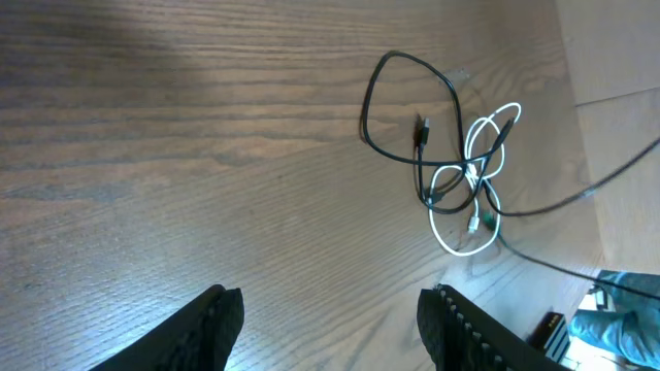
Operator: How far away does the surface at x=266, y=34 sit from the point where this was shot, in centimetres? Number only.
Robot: 27.8
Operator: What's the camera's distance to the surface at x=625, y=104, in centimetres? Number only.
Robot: 70.8
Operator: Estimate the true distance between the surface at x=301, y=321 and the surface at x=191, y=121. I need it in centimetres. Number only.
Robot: 17.9
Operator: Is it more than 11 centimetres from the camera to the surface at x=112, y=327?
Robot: Yep
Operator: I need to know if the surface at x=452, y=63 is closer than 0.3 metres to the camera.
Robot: Nope
